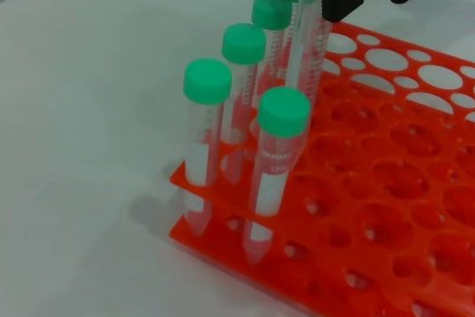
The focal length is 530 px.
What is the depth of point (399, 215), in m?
0.264
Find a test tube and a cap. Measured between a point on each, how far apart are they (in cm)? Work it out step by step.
Test tube: pixel (207, 88), depth ≈ 21.9 cm
Cap: pixel (285, 108), depth ≈ 20.9 cm
Gap in the image plane ≈ 3.3 cm
Depth gap = 21.9 - 20.9 = 1.0 cm
Distance = √(gap in the image plane² + depth gap²) = √(3.3² + 1.0²) = 3.4 cm
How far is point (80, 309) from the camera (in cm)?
26.2
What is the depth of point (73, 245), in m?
0.290
